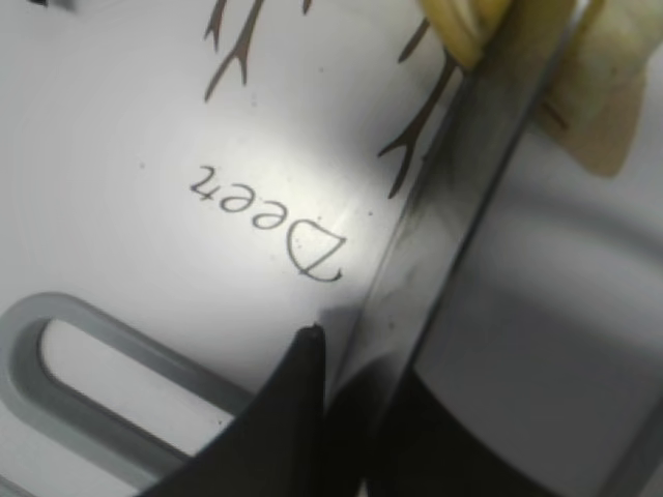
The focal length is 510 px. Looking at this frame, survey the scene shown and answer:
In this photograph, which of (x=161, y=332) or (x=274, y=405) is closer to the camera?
(x=274, y=405)

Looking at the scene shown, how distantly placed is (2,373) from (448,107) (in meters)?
0.14

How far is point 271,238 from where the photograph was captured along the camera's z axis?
0.438ft

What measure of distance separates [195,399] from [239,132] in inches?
3.00

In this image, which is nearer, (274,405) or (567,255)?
(274,405)

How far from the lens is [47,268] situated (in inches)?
5.62

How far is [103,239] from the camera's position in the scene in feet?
0.46

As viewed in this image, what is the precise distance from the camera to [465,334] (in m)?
0.13

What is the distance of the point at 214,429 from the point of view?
0.477 feet

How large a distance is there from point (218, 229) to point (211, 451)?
0.07 metres

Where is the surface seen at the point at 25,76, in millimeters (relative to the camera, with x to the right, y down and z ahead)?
(-82, -42, 136)

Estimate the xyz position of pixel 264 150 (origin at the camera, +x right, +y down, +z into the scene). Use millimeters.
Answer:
(-18, -21, 131)

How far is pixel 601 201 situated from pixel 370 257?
5.7 centimetres

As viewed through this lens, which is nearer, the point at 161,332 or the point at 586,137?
the point at 586,137

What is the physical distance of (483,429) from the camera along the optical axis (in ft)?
0.44

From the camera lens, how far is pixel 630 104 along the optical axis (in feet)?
0.39

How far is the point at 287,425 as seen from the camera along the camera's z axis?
0.08 m
